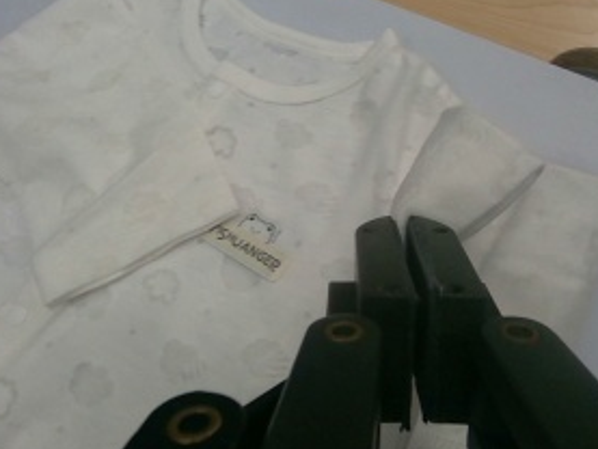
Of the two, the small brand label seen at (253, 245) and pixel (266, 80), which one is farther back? pixel (266, 80)
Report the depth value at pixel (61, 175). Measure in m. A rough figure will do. 0.22
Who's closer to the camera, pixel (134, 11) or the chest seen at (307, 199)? chest seen at (307, 199)
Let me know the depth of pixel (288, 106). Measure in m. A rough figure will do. 0.22
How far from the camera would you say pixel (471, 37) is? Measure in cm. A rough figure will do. 22
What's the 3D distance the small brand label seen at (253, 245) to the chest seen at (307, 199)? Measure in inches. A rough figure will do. 1
